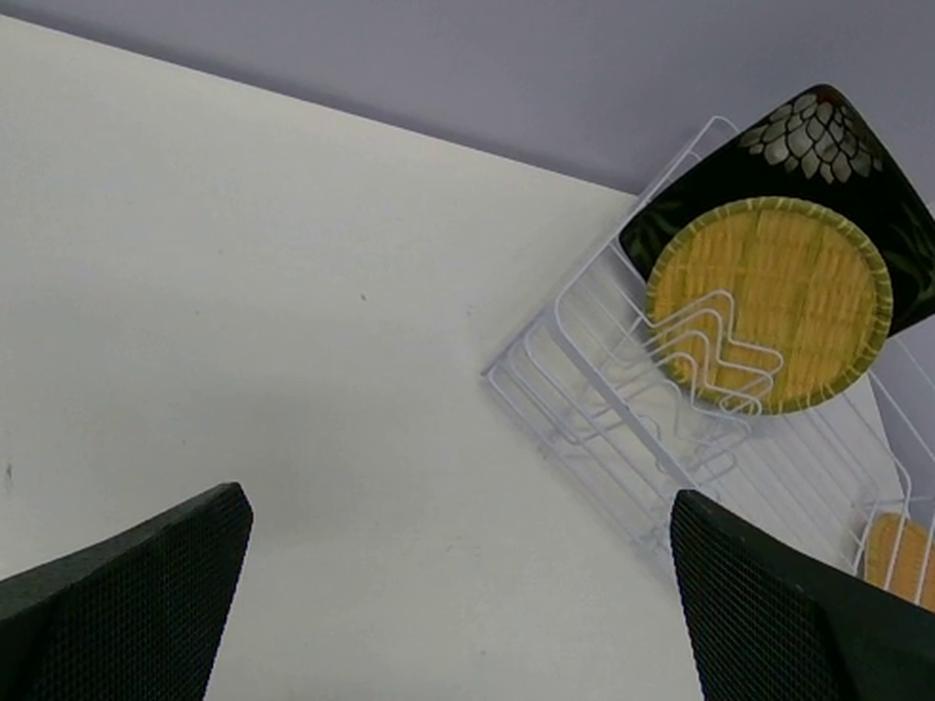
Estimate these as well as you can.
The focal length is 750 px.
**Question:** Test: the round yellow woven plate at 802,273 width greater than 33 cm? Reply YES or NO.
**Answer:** NO

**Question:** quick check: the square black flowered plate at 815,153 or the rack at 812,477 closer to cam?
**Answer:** square black flowered plate

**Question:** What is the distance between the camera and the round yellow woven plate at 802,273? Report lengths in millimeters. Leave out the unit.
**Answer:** 547

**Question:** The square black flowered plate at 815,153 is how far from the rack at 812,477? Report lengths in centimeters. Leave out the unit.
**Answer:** 31

